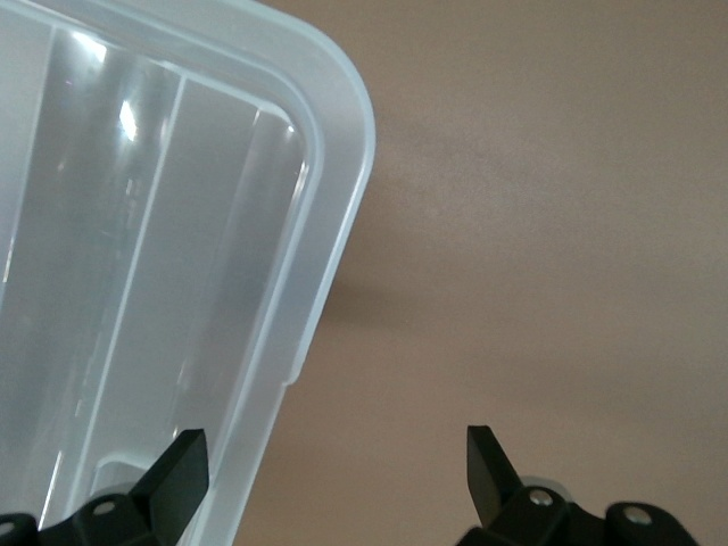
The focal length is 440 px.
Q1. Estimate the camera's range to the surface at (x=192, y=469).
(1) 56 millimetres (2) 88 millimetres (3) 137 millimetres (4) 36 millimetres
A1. 3

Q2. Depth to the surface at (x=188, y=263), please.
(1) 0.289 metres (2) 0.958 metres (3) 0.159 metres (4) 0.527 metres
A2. 3

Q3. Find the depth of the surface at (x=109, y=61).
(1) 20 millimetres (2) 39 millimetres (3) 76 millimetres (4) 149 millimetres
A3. 4

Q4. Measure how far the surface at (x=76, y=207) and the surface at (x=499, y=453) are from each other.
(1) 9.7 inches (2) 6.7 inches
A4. 2

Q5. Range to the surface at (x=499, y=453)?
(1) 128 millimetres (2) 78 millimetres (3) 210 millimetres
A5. 1

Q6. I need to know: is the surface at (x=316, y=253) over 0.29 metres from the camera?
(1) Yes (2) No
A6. 2

